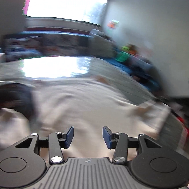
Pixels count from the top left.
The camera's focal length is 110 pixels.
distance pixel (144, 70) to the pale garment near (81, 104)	1.58 m.
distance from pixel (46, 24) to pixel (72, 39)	0.94 m.
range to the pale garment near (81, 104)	0.26 m.
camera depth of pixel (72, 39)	1.67 m.
